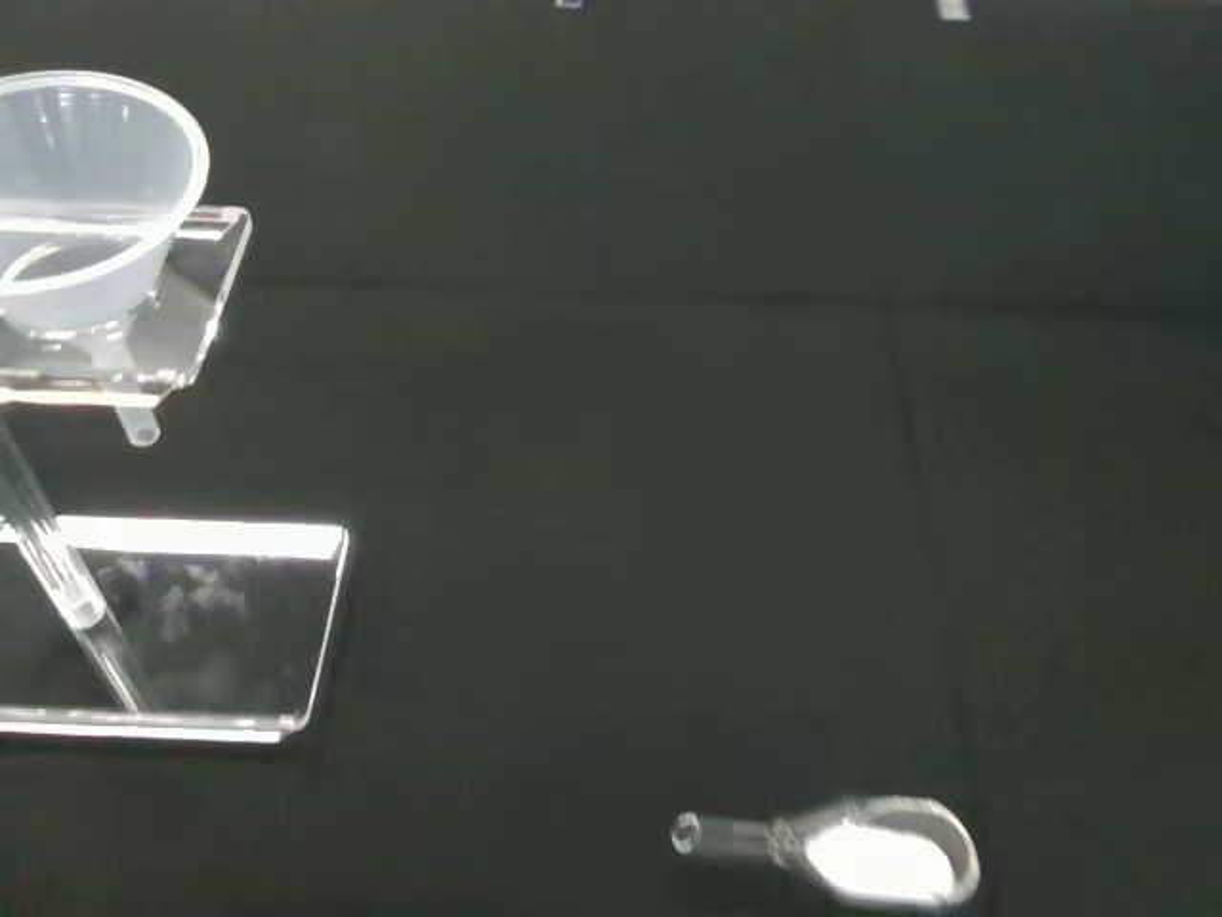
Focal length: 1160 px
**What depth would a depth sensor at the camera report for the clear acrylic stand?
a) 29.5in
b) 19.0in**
b

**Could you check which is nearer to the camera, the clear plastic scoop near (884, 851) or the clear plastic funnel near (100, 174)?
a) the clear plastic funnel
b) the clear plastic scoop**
a

